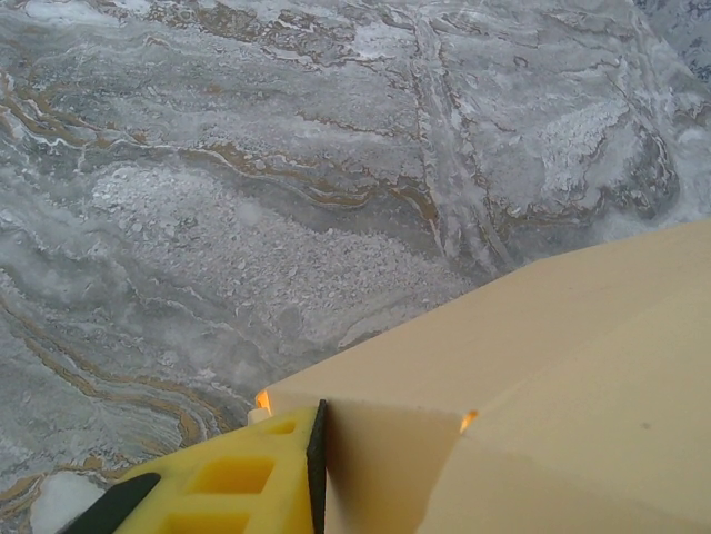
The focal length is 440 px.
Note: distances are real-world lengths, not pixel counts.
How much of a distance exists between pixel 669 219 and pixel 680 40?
270 millimetres

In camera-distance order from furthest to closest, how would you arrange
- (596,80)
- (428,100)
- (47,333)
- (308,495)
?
(596,80)
(428,100)
(47,333)
(308,495)

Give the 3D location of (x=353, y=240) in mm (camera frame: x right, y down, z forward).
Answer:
(-4, -13, 218)

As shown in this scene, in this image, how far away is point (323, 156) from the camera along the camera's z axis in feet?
0.76

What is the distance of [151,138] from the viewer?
0.20 metres

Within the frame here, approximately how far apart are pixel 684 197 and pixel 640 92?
4.31 inches

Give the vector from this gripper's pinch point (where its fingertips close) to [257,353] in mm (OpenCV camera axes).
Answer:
(-44, 0, 87)

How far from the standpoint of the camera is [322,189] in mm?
224

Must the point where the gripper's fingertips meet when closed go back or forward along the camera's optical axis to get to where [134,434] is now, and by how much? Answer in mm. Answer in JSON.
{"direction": "forward", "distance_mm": 61}

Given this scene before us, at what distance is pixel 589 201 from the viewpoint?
295mm

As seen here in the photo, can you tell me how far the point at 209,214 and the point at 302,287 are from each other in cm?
5.4

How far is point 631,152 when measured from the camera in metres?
0.34

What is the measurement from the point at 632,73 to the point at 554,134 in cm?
15.6

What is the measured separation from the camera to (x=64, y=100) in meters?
0.20

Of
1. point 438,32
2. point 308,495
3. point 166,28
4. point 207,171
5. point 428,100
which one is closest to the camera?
point 308,495

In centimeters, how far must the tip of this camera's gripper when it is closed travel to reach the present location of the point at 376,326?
11.1

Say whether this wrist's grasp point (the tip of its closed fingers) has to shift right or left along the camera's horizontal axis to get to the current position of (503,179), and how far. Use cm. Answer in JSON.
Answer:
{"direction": "right", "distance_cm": 8.9}

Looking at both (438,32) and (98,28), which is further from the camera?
(438,32)

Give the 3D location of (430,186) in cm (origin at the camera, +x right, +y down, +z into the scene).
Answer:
(4.0, -4.7, 25.1)

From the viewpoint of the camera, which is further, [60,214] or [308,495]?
[60,214]

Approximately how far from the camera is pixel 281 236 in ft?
0.67

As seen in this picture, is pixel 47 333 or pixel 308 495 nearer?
pixel 308 495

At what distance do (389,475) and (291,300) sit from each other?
12.4 centimetres

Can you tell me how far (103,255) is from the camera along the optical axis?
0.17 m

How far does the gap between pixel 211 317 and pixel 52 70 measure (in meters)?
0.14

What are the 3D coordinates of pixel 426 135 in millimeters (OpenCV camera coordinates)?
(40, -81, 266)

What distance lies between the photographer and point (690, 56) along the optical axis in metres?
0.45
